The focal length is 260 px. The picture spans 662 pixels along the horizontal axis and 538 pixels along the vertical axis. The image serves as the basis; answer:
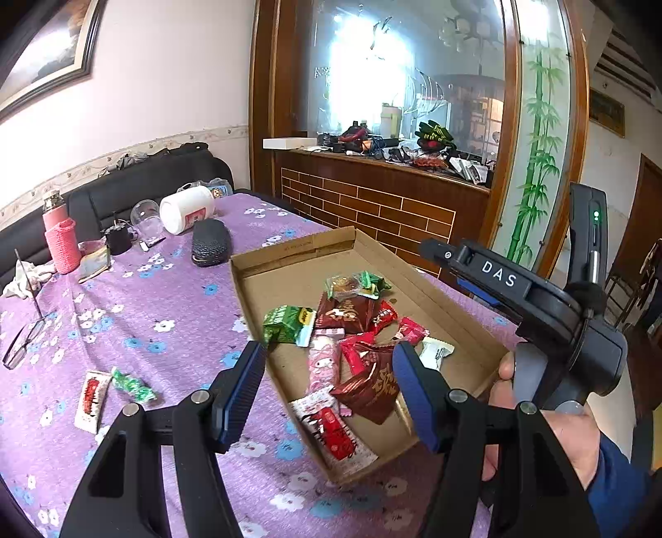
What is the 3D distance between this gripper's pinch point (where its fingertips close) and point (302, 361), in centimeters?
12.4

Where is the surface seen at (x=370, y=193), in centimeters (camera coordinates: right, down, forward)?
(16.5, -34.5, 98.3)

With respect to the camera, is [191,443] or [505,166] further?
[505,166]

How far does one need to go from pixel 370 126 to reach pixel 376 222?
515 millimetres

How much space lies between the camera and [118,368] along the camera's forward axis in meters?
0.197

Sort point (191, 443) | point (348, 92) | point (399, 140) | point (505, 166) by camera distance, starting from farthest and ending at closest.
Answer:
1. point (348, 92)
2. point (399, 140)
3. point (505, 166)
4. point (191, 443)

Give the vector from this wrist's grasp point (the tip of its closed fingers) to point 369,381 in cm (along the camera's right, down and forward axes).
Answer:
(3.0, 4.1, 4.5)

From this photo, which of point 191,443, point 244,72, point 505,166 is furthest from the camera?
point 244,72

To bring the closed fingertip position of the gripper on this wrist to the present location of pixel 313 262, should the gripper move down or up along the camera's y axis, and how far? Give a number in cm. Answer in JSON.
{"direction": "up", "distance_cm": 6.0}

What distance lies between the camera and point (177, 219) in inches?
17.70

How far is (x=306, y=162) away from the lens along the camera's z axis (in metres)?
1.170

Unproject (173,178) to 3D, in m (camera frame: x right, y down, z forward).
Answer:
(-0.930, -0.600, 1.228)

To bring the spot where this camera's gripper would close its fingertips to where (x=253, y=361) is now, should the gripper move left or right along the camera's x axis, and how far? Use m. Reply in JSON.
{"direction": "left", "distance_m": 0.032}

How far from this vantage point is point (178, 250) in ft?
1.384

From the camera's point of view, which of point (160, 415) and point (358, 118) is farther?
point (358, 118)

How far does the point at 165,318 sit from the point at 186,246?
0.687ft

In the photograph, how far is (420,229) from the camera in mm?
917

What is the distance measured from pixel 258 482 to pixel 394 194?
961mm

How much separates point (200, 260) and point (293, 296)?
0.172m

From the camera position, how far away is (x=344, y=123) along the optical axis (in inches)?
46.45

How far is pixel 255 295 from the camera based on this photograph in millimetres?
323

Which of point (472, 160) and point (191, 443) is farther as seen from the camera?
point (472, 160)

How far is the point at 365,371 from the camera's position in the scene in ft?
0.607

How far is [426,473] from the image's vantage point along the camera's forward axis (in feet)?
0.484

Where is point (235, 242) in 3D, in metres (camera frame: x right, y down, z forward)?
(-0.174, -0.067, 0.448)

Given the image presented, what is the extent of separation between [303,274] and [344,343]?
14.9 cm

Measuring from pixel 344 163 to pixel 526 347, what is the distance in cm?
103.4
